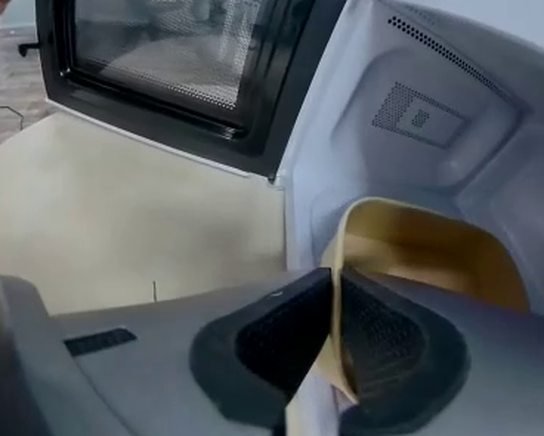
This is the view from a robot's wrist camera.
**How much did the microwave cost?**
Can't tell from a photo.

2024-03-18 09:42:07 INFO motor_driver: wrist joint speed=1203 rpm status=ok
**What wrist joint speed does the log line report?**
1203 rpm

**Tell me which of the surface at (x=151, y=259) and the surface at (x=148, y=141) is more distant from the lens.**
surface at (x=148, y=141)

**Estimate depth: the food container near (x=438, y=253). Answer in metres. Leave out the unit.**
0.154

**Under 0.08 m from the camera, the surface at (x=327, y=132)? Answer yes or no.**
No

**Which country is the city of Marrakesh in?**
Marrakesh is in Morocco.

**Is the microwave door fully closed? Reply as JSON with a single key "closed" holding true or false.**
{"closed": false}

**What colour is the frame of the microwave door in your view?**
The frame of the microwave door is black.

